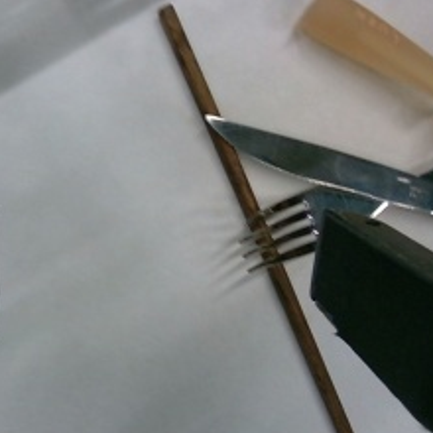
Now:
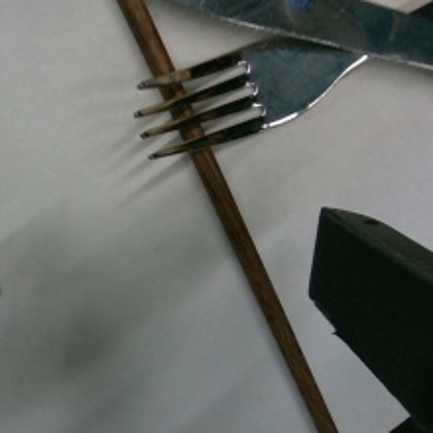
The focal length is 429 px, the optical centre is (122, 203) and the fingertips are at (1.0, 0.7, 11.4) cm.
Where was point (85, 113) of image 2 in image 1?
[193, 231]
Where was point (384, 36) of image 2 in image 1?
[400, 190]
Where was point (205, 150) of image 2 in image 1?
[278, 263]
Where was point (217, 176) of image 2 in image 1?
[286, 282]
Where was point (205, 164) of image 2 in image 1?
[278, 273]
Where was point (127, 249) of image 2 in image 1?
[217, 332]
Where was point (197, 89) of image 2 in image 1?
[273, 220]
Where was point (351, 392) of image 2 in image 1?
out of view
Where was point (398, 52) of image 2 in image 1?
[412, 202]
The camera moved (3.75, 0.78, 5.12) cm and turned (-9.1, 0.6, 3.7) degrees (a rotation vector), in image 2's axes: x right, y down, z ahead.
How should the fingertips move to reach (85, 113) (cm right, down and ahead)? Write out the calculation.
Same point in image 1: (193, 231)
Lens distortion: small
Corrected for the turn = (193, 231) rotated by (9.1, -0.6, -3.7) degrees = (188, 158)
Shift in x = 188 - 85 = 103 px
Pixels from centre = 188 - 122 = 66 px
Depth = (focal length · move right - pixels from centre · move ahead) / shift = (429 · 3.75 - 66 · 5.12) / 103 = (1608.75 - 337.92) / 103 = 1270.83 / 103 = 12.3 cm
Right of the camera = (x - centre x) · depth / focal length = (85 - 122) · 12.3 / 429 = -1.1 cm
Down from the camera = (y - centre y) · depth / focal length = (113 - 203) · 12.3 / 429 = -2.6 cm
From the fingertips = (right, down, depth) - fingertips = (-1.1, -2.6, 12.3) - (1.0, 0.7, 11.4) = (-2.1, -3.3, 0.9) cm
Between the fingers? no
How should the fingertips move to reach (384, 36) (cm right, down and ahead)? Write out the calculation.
Same point in image 1: (400, 190)
Lens distortion: small
Corrected for the turn = (400, 190) rotated by (9.1, -0.6, -3.7) degrees = (396, 103)
Shift in y = 103 - 36 = 67 px
Pixels from centre = 103 - 203 = -100 px
Depth = (focal length · move down - pixels from centre · move ahead) / shift = (429 · 0.78 - (-100) · 5.12) / 67 = (334.62 - (-512)) / 67 = 846.62 / 67 = 12.6 cm
Right of the camera = (x - centre x) · depth / focal length = (384 - 122) · 12.6 / 429 = 7.7 cm
Down from the camera = (y - centre y) · depth / focal length = (36 - 203) · 12.6 / 429 = -4.9 cm
From the fingertips = (right, down, depth) - fingertips = (7.7, -4.9, 12.6) - (1.0, 0.7, 11.4) = (6.7, -5.6, 1.2) cm
Between the fingers? no
